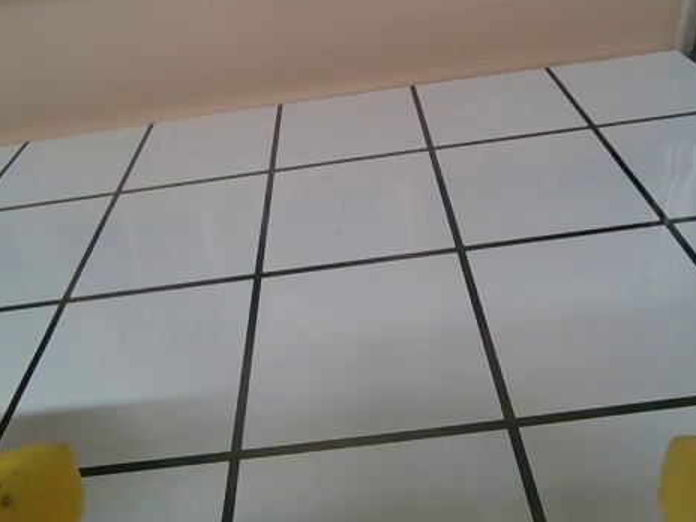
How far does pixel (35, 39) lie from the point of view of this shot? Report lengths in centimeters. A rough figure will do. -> Depth: 45 centimeters.
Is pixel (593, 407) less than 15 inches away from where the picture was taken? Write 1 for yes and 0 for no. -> 1
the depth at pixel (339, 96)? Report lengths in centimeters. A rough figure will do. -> 44 centimeters, roughly.
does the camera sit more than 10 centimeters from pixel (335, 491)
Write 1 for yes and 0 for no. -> 1
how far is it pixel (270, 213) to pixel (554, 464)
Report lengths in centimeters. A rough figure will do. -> I get 20 centimeters.
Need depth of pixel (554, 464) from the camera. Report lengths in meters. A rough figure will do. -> Its depth is about 0.20 meters.
